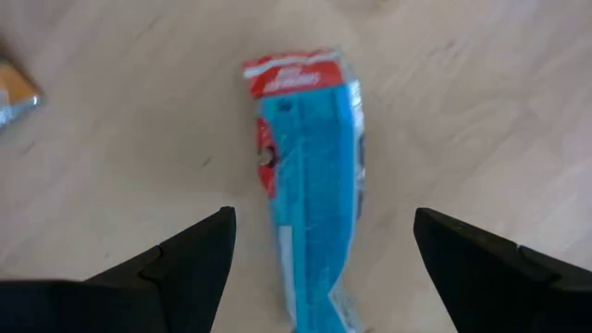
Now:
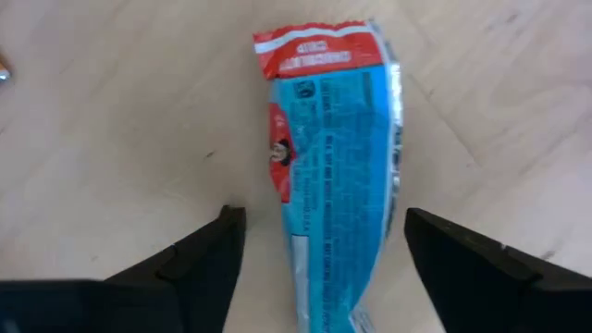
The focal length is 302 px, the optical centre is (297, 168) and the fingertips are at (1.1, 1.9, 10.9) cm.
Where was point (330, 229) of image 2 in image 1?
[309, 217]
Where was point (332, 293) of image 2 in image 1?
[313, 273]
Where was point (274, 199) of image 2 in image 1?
[262, 196]
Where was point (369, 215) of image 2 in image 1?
[341, 205]
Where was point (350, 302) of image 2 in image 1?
[329, 281]
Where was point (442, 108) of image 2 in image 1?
[400, 117]
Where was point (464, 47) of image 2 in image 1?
[414, 68]
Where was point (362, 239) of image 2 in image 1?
[336, 225]
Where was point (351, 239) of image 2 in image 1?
[327, 225]
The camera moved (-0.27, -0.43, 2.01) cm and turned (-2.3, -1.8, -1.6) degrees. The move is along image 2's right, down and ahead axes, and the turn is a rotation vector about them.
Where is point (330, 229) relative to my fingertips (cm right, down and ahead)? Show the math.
Match in image 1: (309, 217)
Lens distortion: small
With the camera's turn undone = (309, 217) rotated by (2.3, 1.8, 1.6) degrees = (317, 205)
Disparity in y = 205 - 229 = -24 px
Pixels from centre = 205 - 168 = 37 px
Depth = (focal length × move down - pixels from centre × move ahead) / disparity = (302 × (-0.43) - 37 × 2.01) / (-24) = (-129.86 - 74.37) / (-24) = -204.23 / (-24) = 8.5 cm
Right of the camera = (x - centre x) × depth / focal length = (330 - 297) × 8.5 / 302 = 0.9 cm
Down from the camera = (y - centre y) × depth / focal length = (229 - 168) × 8.5 / 302 = 1.7 cm
From the fingertips = (right, down, depth) - fingertips = (0.9, 1.7, 8.5) - (1.1, 1.9, 10.9) = (-0.2, -0.2, -2.4) cm
Would closing now pinch that exact spot? yes
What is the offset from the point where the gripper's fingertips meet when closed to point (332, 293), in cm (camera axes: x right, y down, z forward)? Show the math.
Match in image 1: (313, 273)
Lens distortion: small
With the camera's turn undone = (313, 273) rotated by (2.3, 1.8, 1.6) degrees = (320, 260)
Disparity in y = 260 - 293 = -33 px
Pixels from centre = 260 - 168 = 92 px
Depth = (focal length × move down - pixels from centre × move ahead) / disparity = (302 × (-0.43) - 92 × 2.01) / (-33) = (-129.86 - 184.92) / (-33) = -314.78 / (-33) = 9.5 cm
Right of the camera = (x - centre x) × depth / focal length = (332 - 297) × 9.5 / 302 = 1.1 cm
Down from the camera = (y - centre y) × depth / focal length = (293 - 168) × 9.5 / 302 = 3.9 cm
From the fingertips = (right, down, depth) - fingertips = (1.1, 3.9, 9.5) - (1.1, 1.9, 10.9) = (0.0, 2.0, -1.4) cm
Would closing now pinch that exact spot? maybe
